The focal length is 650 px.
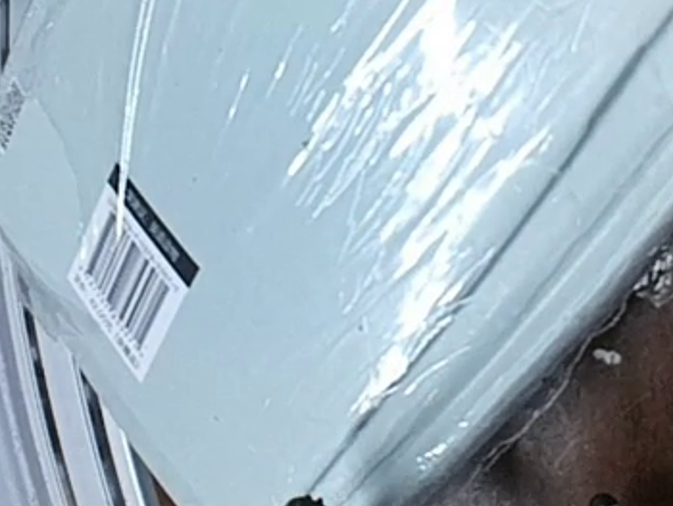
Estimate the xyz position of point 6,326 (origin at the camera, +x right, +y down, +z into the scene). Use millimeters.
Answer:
(-112, 27, 203)

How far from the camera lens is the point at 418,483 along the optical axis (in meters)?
0.099

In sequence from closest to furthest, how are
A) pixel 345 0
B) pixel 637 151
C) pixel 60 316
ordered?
pixel 637 151
pixel 345 0
pixel 60 316

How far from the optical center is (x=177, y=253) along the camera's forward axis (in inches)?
4.75

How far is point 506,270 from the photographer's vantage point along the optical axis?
8.7cm

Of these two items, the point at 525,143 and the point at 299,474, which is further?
the point at 299,474

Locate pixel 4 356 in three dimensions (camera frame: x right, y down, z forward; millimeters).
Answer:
(-115, 38, 206)

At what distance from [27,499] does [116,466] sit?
6.4 cm

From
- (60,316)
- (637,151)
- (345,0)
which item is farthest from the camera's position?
(60,316)

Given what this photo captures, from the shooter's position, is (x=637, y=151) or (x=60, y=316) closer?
(x=637, y=151)

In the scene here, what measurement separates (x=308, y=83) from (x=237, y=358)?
0.049 metres

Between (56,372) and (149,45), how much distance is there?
0.115 meters

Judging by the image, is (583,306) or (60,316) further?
(60,316)

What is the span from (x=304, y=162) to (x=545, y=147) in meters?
0.039

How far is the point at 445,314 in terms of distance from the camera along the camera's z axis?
92 mm

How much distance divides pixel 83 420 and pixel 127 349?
69mm

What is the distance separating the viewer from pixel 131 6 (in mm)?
124

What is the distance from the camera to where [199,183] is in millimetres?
116

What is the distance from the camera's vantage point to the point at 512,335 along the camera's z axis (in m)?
0.087

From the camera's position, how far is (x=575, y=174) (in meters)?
0.080

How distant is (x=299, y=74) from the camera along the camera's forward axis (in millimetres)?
102

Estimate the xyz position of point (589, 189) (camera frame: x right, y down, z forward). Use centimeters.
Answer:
(3.2, -0.8, 7.9)
